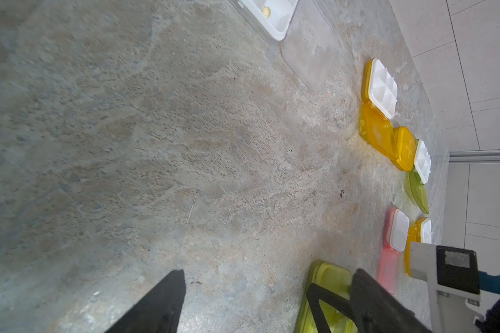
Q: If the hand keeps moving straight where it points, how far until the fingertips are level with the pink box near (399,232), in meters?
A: 0.200
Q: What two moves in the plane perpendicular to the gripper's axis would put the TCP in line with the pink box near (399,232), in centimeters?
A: right: 23.3, down: 17.4
